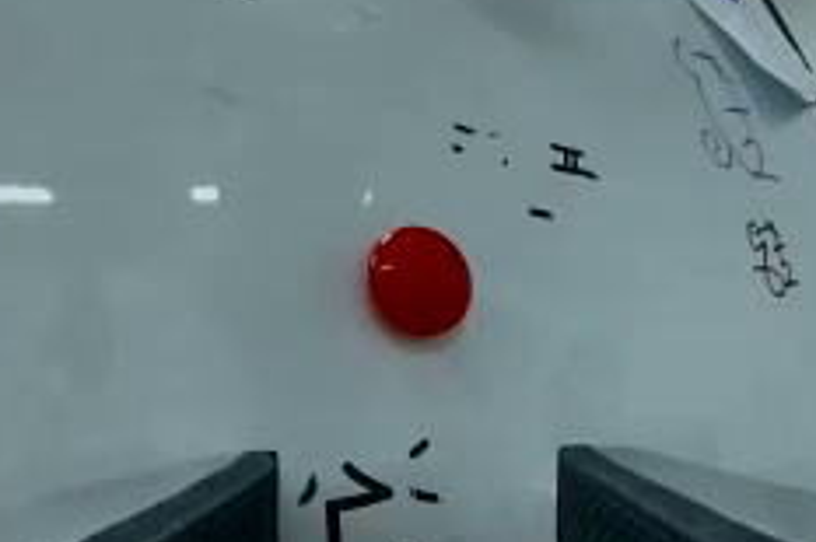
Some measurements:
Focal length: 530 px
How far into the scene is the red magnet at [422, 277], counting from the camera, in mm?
Estimated at 136 mm.
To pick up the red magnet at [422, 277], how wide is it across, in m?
My estimate is 0.028 m.
